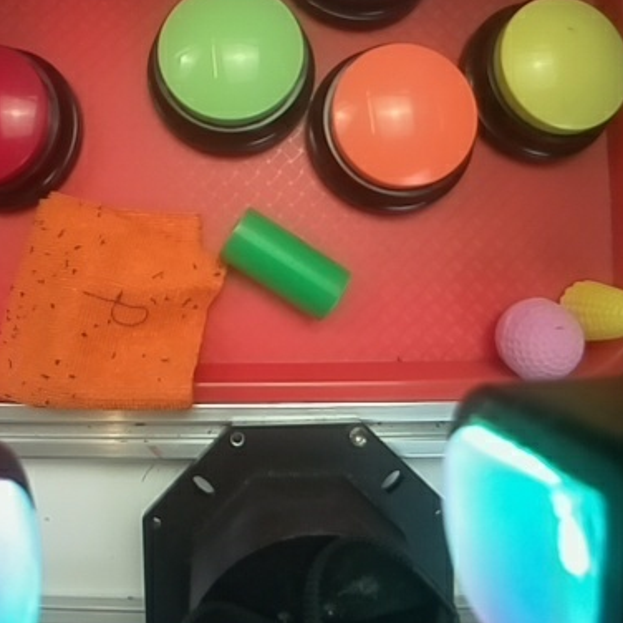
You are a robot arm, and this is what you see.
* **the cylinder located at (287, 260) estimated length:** 6 cm
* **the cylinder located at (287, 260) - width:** 3 cm
